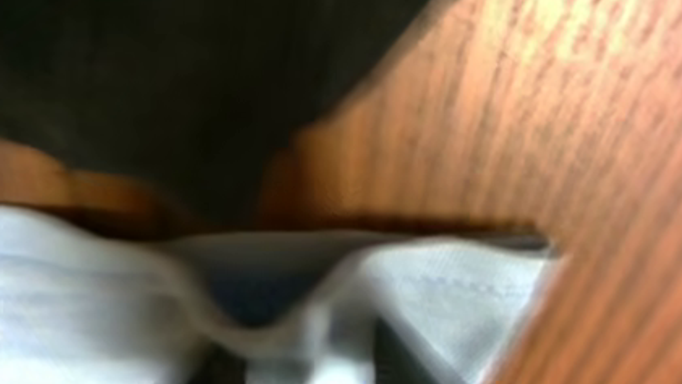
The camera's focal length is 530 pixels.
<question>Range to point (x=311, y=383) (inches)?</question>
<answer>3.8</answer>
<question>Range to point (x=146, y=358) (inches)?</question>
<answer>3.6</answer>
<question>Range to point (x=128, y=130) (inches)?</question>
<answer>2.2</answer>
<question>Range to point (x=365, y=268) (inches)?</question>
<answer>3.4</answer>
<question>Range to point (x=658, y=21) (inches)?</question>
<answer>2.6</answer>
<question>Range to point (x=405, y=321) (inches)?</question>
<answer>3.7</answer>
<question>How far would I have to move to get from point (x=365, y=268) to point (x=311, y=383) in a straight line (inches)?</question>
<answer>1.0</answer>
